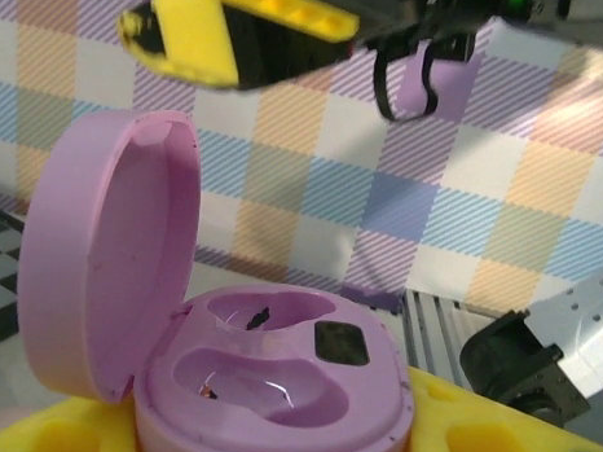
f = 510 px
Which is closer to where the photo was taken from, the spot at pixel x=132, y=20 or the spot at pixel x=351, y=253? The spot at pixel x=132, y=20.
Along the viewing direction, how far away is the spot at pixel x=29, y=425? About 64 mm.
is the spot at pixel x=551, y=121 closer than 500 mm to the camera Nope.
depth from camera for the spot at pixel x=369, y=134 About 684 mm.
